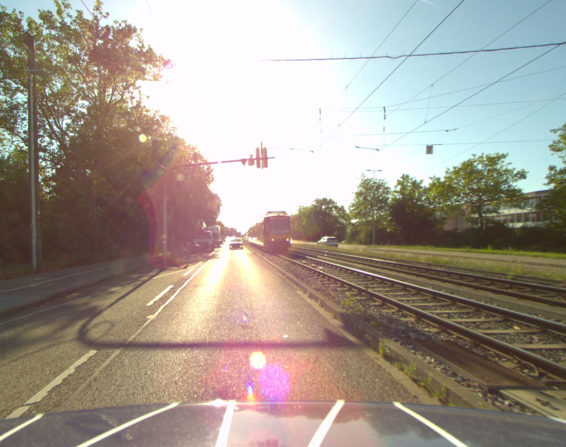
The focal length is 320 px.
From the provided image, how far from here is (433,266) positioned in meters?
15.6

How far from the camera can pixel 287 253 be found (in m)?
28.9

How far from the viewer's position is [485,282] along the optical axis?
11.2 metres

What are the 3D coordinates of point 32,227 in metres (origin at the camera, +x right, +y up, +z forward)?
(-10.73, -0.12, 12.12)

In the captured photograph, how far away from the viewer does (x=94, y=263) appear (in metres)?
17.0

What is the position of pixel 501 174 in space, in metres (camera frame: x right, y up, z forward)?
(25.09, 5.59, 42.98)

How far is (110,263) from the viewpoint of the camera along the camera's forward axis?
1815 cm

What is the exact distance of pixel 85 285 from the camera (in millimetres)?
10047

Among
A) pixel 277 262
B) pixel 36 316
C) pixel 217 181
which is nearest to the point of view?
pixel 36 316

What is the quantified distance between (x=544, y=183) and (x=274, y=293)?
3867cm

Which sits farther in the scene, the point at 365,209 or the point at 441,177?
the point at 365,209

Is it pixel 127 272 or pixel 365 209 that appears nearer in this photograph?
pixel 127 272

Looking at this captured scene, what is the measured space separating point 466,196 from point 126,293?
148ft

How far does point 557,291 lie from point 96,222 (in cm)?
2154

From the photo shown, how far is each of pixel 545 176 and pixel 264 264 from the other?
3443 cm

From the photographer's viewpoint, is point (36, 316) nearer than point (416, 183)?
Yes

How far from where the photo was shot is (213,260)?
2193cm

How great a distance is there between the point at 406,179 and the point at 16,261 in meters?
52.4

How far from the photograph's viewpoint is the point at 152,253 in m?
28.6

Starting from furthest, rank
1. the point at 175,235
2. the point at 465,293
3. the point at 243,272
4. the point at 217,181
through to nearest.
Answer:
1. the point at 217,181
2. the point at 175,235
3. the point at 243,272
4. the point at 465,293

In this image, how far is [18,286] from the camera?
31.1ft

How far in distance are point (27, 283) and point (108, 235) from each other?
424 inches

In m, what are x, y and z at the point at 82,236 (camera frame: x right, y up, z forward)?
(-12.46, -0.78, 18.03)
